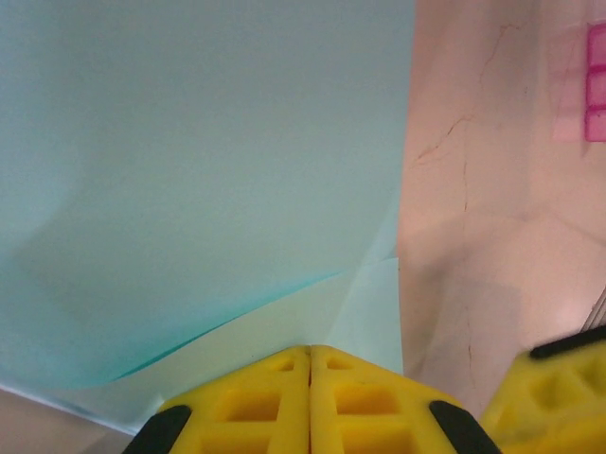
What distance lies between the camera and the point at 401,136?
11.4cm

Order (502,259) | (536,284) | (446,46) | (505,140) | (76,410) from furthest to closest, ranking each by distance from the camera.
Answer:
(536,284) > (502,259) > (505,140) > (446,46) > (76,410)

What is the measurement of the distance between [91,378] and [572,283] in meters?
0.393

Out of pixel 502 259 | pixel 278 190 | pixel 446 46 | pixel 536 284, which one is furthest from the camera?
pixel 536 284

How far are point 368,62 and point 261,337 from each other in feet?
0.246

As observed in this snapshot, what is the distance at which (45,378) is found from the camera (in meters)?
0.057

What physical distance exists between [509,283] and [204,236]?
0.641 feet

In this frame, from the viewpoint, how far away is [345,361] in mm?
80

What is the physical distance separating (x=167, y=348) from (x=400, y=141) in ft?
0.282

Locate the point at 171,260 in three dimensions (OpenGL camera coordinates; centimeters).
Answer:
(-2.4, -0.6, -6.8)

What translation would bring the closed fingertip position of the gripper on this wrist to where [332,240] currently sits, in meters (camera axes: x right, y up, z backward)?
(0.006, 0.031, -0.003)

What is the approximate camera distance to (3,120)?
4.9cm

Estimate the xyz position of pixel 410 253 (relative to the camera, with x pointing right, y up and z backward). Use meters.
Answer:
(0.036, -0.009, -0.127)

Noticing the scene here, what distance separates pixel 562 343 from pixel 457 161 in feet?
0.232

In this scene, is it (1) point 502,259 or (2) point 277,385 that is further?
(1) point 502,259

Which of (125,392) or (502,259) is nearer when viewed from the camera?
(125,392)

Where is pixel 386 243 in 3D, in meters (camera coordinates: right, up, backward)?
(0.026, -0.005, -0.116)

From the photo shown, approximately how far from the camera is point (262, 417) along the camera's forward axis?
71 millimetres

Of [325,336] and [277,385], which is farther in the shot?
[325,336]

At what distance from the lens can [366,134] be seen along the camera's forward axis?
10.2cm

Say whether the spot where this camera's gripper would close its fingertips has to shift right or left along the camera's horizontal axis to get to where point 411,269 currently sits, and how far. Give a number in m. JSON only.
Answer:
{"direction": "right", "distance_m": 0.036}

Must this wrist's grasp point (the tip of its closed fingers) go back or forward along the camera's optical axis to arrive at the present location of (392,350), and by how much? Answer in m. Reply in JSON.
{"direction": "forward", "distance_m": 0.030}

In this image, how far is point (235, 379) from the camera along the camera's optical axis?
0.239ft

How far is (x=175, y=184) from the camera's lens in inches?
2.63

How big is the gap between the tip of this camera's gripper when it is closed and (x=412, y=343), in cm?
5.9

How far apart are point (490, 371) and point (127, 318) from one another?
0.679 feet

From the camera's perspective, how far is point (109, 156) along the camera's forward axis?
0.193 feet
